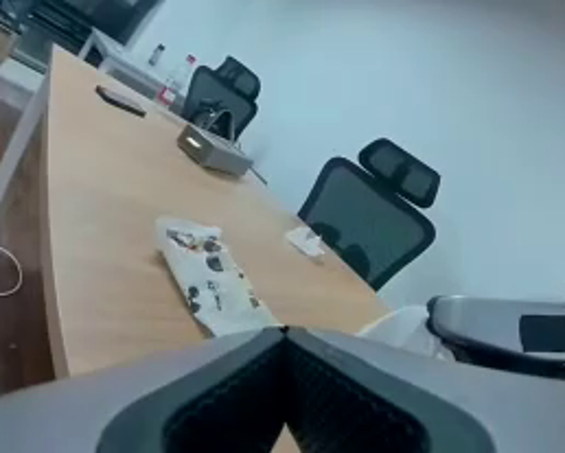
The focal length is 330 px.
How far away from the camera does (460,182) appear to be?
1.57m

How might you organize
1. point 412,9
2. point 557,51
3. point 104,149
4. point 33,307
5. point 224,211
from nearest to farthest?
point 104,149, point 224,211, point 33,307, point 557,51, point 412,9

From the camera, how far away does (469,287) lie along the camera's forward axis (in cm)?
145.7

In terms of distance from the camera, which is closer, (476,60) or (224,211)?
(224,211)

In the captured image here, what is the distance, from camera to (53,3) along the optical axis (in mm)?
2184

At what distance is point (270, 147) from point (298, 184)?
1.403 ft

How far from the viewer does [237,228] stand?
24.89 inches

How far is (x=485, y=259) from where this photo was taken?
4.726 ft

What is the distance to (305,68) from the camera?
236.1 cm

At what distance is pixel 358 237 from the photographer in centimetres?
131.0

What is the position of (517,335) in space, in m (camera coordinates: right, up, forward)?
(0.116, -0.058, 0.145)

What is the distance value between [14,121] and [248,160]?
6.336 feet

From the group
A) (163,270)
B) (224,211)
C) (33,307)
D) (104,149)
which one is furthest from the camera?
(33,307)

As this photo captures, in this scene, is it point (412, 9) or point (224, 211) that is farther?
point (412, 9)

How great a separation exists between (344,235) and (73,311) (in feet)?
3.84

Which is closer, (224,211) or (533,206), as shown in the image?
(224,211)

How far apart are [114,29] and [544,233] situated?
3688 millimetres

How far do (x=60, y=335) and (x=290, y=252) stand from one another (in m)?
0.55

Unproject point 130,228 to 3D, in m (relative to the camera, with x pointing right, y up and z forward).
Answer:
(-0.181, -0.006, 0.375)

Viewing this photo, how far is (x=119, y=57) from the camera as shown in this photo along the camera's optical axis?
1736 millimetres

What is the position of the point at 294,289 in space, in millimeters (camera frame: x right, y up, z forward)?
(20, -108, 561)

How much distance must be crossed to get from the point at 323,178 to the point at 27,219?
1.33 meters

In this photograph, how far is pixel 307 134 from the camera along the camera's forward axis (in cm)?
222.2
